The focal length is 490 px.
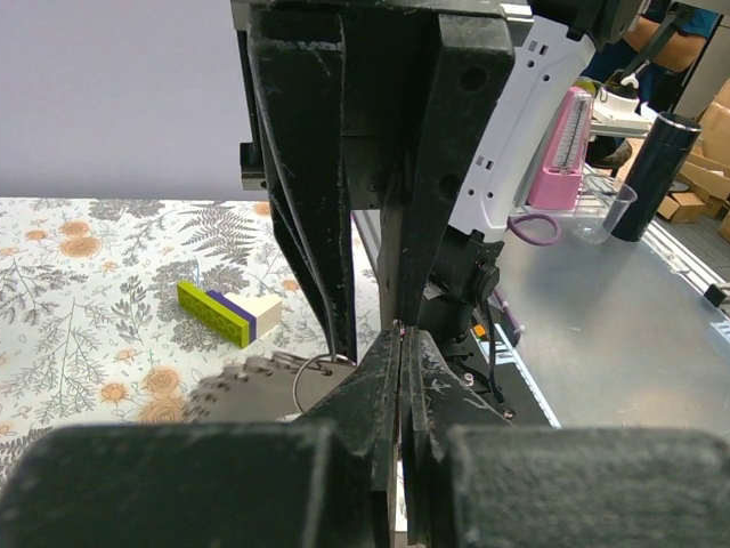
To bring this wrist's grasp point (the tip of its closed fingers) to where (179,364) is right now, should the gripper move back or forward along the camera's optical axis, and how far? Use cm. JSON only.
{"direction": "forward", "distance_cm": 34.3}

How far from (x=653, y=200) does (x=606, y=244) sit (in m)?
0.10

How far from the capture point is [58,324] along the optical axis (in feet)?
1.68

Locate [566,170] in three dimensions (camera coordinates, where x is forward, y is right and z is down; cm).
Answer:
(84.1, 35.9, -18.4)

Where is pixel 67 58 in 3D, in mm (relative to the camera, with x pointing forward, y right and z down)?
(616, -349, -255)

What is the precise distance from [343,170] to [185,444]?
4.48 inches

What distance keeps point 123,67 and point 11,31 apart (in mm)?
108

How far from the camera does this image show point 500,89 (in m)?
0.13

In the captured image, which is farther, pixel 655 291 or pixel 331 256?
pixel 655 291

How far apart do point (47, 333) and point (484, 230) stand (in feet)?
1.42

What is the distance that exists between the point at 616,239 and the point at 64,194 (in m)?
0.86

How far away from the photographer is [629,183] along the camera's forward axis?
0.78 metres

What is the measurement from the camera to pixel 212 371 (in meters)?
0.49

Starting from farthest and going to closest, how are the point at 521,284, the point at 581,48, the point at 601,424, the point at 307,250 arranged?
the point at 521,284, the point at 601,424, the point at 581,48, the point at 307,250

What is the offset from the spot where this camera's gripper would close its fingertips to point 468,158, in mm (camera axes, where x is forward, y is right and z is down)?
(-7, 17, -54)

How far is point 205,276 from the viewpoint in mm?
600

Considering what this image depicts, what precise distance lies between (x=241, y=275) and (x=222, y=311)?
0.10 meters

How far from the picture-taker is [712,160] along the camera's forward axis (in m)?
3.15

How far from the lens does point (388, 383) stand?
9.7 cm

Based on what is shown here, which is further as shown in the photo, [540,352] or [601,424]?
[540,352]

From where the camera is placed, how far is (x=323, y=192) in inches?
5.54

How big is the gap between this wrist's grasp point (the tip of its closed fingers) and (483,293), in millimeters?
340

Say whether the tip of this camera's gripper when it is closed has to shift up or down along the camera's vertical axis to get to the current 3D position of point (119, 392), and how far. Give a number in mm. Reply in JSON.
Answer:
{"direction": "down", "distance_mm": 86}

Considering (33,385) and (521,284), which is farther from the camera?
(521,284)

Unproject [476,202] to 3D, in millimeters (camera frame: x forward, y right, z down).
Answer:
(450, 104, -66)

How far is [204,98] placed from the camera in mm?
677

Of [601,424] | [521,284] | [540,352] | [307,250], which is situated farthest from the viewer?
[521,284]
